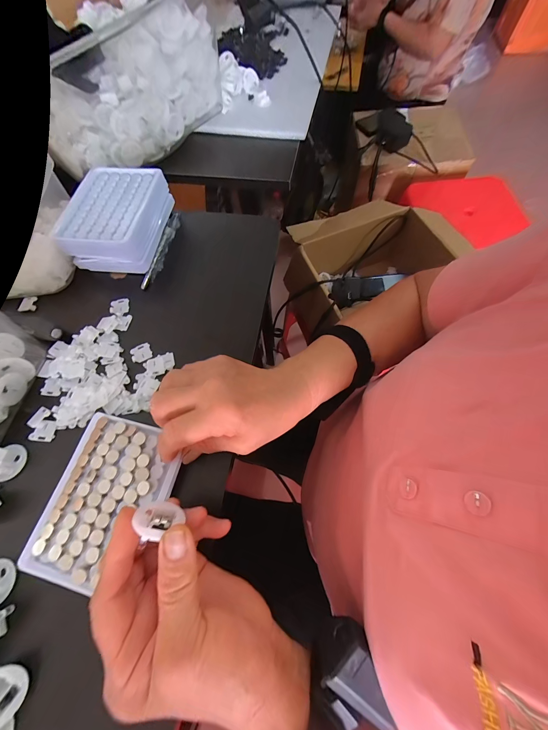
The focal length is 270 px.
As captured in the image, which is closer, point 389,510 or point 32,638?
point 389,510

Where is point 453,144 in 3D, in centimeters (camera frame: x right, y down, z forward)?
(64.1, -78.8, 95.9)

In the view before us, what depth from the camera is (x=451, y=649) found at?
13.8 cm

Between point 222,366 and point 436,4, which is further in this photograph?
point 436,4

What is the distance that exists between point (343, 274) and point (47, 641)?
0.779 metres

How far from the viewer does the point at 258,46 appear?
1.743 feet

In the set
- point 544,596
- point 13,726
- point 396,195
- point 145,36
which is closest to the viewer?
point 544,596

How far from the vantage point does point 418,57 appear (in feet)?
3.320

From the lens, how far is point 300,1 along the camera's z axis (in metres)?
0.580

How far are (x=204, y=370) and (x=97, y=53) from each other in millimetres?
454

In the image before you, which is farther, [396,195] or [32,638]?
[396,195]

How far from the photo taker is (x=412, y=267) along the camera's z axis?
28.11 inches

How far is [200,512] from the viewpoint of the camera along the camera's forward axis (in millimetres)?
202

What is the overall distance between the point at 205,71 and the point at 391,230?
1.504 ft

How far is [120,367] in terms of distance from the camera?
0.293 m

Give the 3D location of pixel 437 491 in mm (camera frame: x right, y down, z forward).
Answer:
(102, 79, 168)

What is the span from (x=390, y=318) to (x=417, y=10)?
5.484 feet

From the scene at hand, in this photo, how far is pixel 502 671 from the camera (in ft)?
0.398

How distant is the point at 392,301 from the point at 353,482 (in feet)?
0.682

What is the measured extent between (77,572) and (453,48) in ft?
6.033

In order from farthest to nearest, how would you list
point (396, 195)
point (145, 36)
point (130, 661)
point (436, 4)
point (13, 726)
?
point (436, 4) → point (396, 195) → point (145, 36) → point (13, 726) → point (130, 661)

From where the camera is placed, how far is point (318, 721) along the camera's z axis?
164mm

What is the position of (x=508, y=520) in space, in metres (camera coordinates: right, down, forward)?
(0.122, 0.081, 0.140)
